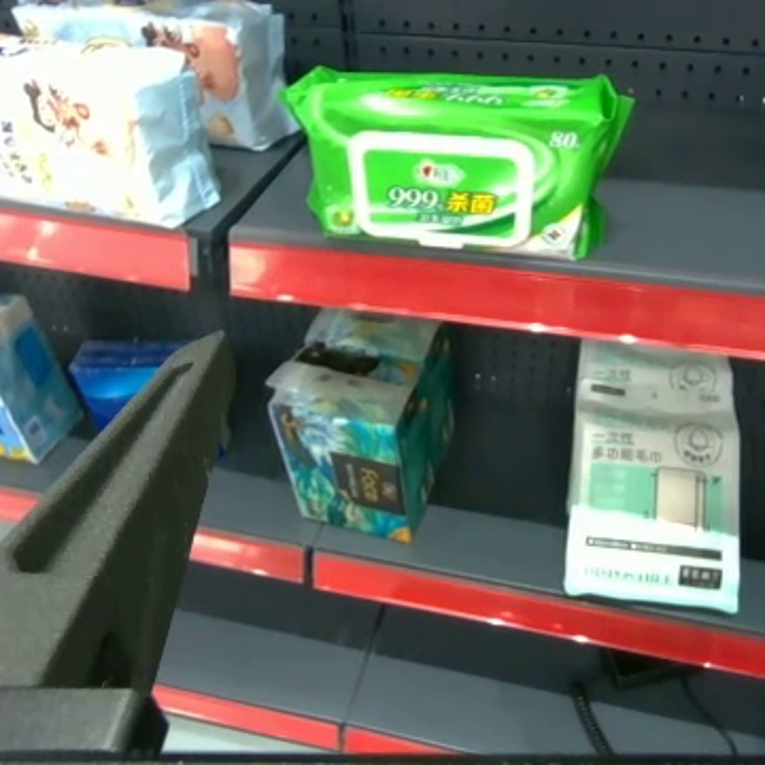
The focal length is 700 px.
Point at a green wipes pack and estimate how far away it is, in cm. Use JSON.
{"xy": [462, 158], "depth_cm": 41.7}
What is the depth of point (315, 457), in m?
0.680
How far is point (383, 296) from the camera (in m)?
0.478
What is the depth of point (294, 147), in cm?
59.5
